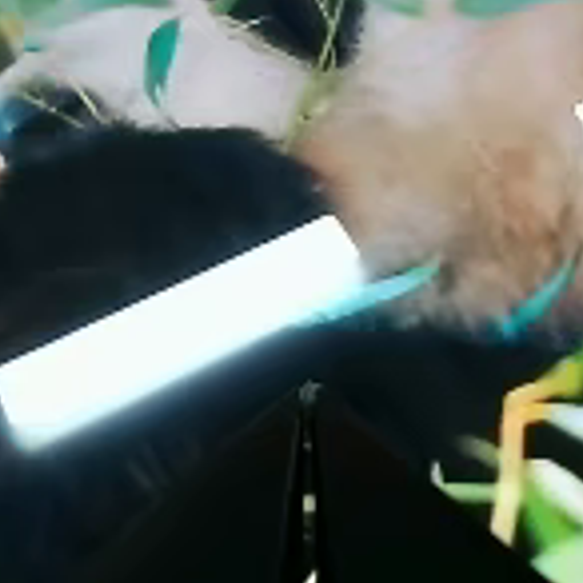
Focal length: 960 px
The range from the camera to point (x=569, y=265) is 22.6 inches.
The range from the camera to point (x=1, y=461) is 18.5 inches.
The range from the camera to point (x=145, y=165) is 21.8 inches.
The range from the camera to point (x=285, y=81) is 23.6 inches.
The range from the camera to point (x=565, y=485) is 20.0 inches.
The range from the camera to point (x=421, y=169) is 23.1 inches.
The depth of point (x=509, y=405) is 20.7 inches.
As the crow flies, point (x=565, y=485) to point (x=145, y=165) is 11.5 inches.
